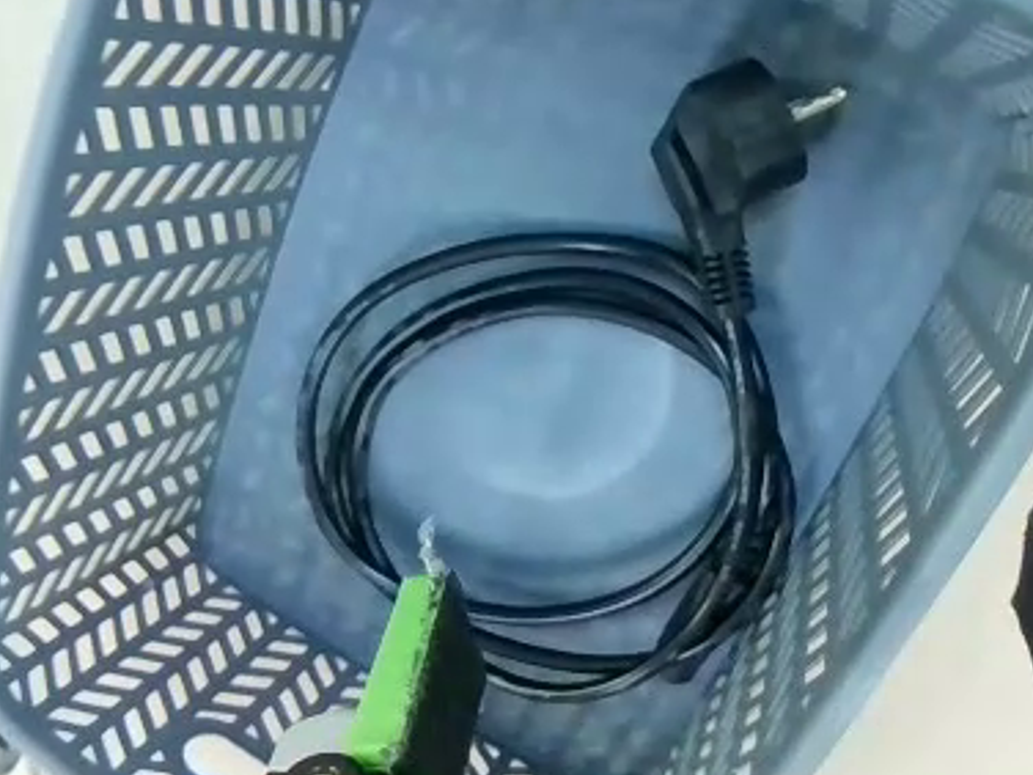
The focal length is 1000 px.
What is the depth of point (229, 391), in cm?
35.0
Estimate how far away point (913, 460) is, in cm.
22.1
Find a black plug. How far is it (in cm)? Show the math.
Pixel: (732, 147)
Edge pixels: (659, 139), (773, 193)
Apparent size = sqrt((773 - 659)^2 + (193 - 139)^2) = 126 px
Physical size ≈ 3.4 cm
Distance = focal length * physical size / apparent size = 1000 * 3.4 / 126 = 27.0 cm
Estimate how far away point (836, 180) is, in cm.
28.3
